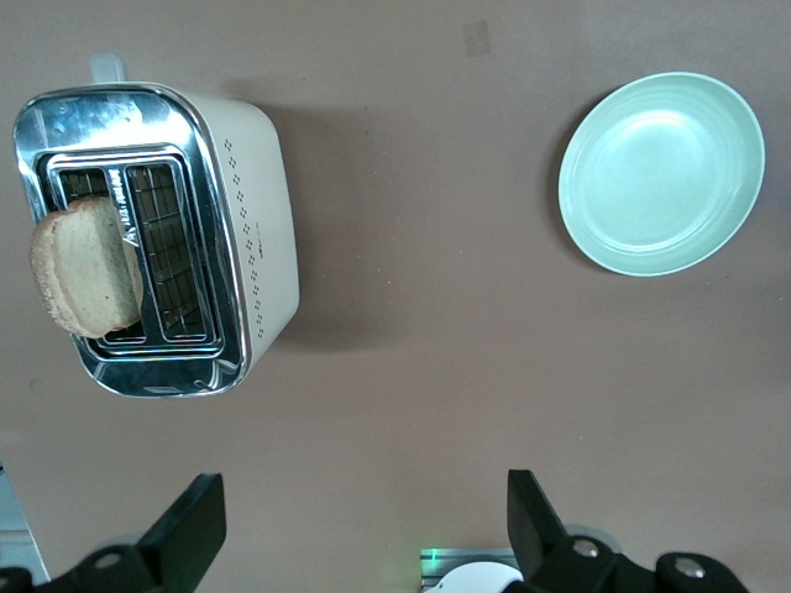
(1) Tell me whether the toaster at (188, 166) sits left of the fingers. Yes or no?
Solution: Yes
(2) From the gripper's perspective, how far above or below its aim is the toaster at (188, 166)?
Solution: 143 mm up
(3) Forward distance along the approach axis, fingertips to the toaster at (188, 166)?
Solution: 189 mm
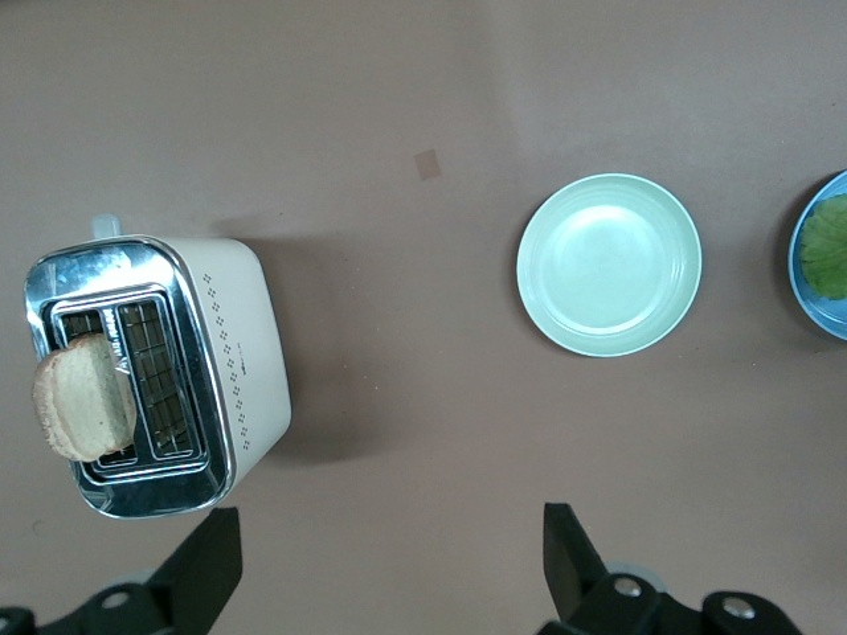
(4) Tell me whether the toaster at (180, 307) sits left of the fingers. Yes or no?
Solution: Yes
(5) From the gripper's perspective, how far above or below its aim is the toaster at (180, 307)?
Solution: 52 mm up
(6) Forward distance along the approach axis, fingertips to the bread at (84, 400)?
Solution: 256 mm
